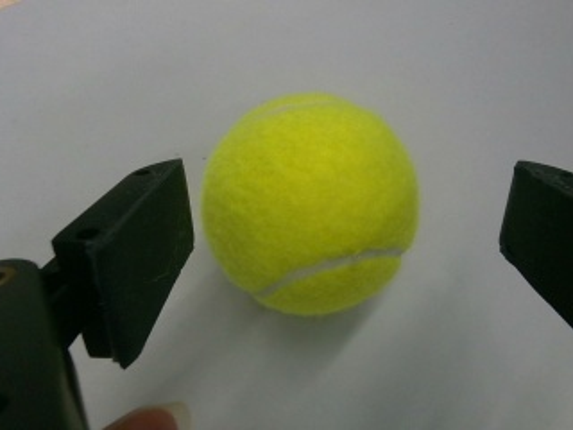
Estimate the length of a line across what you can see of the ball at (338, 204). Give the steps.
Actual span: about 5.8 cm
Edge pixels: (203, 204), (418, 204)
Span in the image = 418 - 203 = 215 px
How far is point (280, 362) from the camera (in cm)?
13.2
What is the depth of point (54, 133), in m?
0.150
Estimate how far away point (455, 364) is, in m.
0.144
